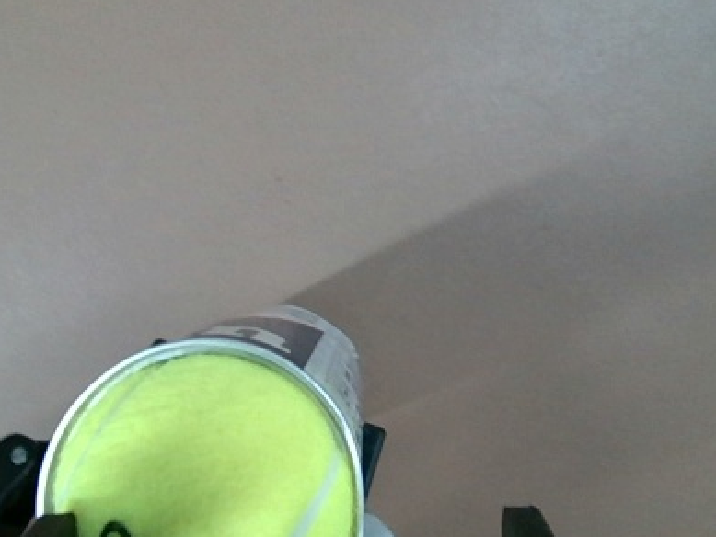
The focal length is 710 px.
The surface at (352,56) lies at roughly 34.9 cm from the camera.
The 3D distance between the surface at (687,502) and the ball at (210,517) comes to 30.9 cm.
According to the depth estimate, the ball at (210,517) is 14.7 cm from the camera.
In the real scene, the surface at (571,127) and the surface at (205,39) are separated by 18.6 cm, point to point.
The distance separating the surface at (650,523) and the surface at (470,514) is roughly 9.4 cm.
